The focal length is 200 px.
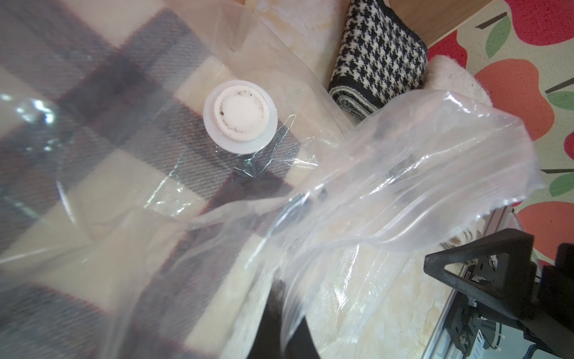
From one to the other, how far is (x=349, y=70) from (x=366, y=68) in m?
0.032

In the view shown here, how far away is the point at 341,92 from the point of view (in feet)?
0.923

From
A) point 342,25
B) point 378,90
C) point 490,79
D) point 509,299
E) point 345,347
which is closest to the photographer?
point 509,299

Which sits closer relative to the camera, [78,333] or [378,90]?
[78,333]

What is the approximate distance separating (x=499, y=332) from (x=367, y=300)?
0.370 meters

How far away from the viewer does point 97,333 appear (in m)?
0.136

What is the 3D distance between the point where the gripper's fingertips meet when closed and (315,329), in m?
0.196

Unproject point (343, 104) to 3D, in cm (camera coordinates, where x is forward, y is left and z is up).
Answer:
(29.6, -8.8, 9.9)

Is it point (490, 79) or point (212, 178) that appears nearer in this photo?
point (212, 178)

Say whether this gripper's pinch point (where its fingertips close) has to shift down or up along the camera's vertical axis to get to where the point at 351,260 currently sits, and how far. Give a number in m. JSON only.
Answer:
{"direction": "down", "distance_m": 0.060}

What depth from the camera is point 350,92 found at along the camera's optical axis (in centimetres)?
27.7

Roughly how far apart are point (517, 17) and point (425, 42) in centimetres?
17.6

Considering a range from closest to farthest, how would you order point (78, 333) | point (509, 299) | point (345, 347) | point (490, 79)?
point (78, 333) < point (509, 299) < point (345, 347) < point (490, 79)

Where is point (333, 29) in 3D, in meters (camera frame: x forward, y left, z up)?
(0.337, -0.083, 0.231)

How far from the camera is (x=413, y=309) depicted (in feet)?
1.064

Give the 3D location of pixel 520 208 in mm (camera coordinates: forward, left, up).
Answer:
(555, -655, -84)

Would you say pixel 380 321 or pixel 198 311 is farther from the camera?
pixel 380 321

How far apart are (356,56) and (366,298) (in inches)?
12.77

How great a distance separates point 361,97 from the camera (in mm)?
280

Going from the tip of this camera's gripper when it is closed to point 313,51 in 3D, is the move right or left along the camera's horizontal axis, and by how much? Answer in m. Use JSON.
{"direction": "right", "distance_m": 0.046}

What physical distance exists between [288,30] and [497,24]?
44.4cm

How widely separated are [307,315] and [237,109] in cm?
23.1

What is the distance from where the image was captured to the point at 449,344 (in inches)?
13.77

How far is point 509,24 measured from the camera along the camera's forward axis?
0.392 metres

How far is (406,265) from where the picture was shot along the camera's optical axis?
1.090 feet

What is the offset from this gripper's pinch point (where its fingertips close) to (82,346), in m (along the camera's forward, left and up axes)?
(0.037, 0.134, -0.056)

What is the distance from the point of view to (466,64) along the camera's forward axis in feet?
1.523
